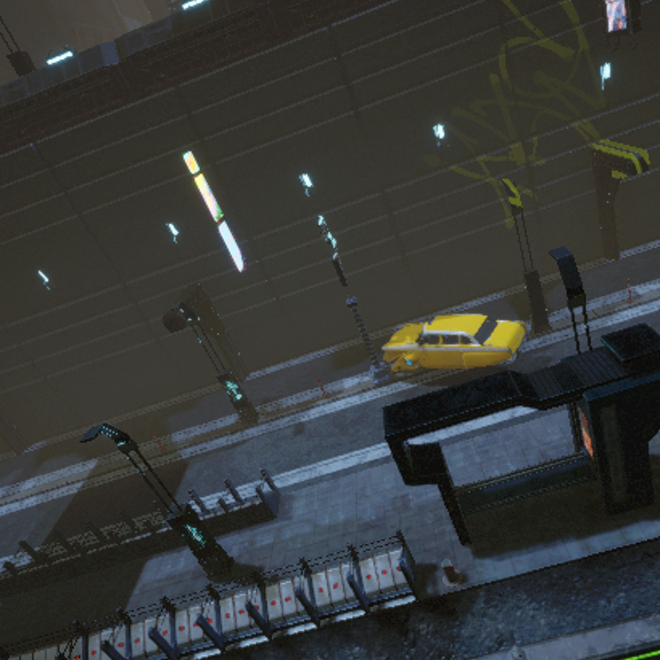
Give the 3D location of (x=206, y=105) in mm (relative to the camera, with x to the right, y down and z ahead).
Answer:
(-4472, -8383, 20997)

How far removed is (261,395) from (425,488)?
10.8m

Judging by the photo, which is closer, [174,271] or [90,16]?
[174,271]

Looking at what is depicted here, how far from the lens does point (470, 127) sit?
20609 millimetres

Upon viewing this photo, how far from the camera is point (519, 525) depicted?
11644mm

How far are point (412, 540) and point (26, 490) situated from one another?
61.3 ft

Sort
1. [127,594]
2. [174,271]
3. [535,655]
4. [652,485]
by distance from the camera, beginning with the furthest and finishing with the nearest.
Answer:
1. [174,271]
2. [127,594]
3. [652,485]
4. [535,655]

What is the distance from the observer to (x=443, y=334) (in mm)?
17261

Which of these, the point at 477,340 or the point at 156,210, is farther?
the point at 156,210

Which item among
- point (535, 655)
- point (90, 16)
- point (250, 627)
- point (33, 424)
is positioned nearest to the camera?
point (535, 655)

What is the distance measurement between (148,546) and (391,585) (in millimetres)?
8468

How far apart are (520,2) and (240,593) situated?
21.1m

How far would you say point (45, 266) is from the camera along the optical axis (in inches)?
949

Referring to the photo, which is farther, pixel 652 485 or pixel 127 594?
pixel 127 594

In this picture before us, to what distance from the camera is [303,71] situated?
65.9 ft

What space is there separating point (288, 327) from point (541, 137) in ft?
44.4

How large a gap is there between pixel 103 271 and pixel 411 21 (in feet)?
52.6

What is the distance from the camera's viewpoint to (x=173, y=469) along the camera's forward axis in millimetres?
20363

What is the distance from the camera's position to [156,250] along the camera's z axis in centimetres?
2350

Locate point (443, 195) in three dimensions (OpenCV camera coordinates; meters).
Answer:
(4.85, -5.54, 21.58)

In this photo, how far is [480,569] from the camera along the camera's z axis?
11.0 m

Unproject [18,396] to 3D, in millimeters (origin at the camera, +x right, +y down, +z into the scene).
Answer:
(-14794, 3386, 26772)

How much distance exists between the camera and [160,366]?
25.9m
